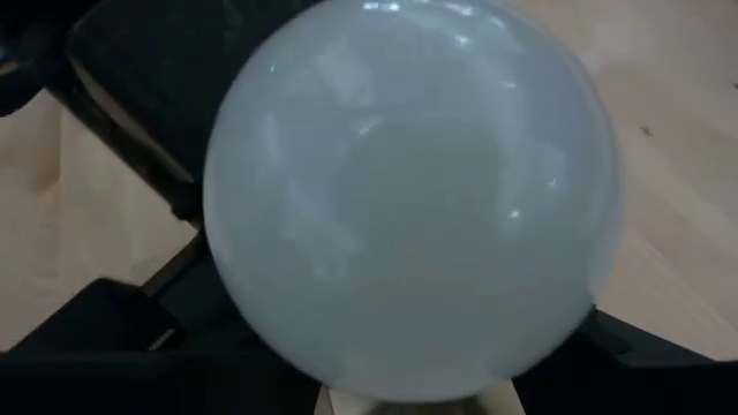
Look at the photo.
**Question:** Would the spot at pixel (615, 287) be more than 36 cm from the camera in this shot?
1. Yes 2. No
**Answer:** 2

